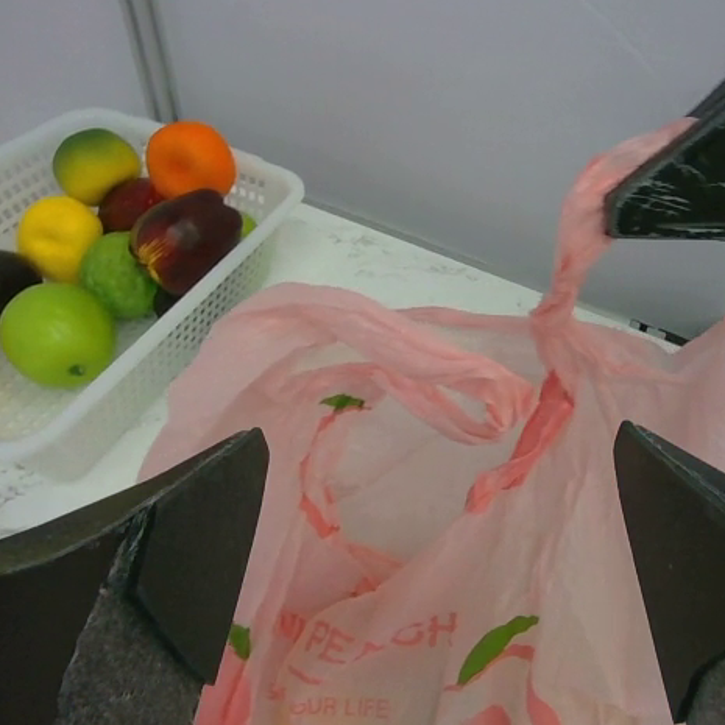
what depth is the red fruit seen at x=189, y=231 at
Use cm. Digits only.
46.5
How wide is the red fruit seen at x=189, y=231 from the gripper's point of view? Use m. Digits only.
0.078
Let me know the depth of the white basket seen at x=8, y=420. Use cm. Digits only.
47.8
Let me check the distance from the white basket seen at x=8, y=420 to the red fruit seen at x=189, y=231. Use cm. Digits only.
20.9
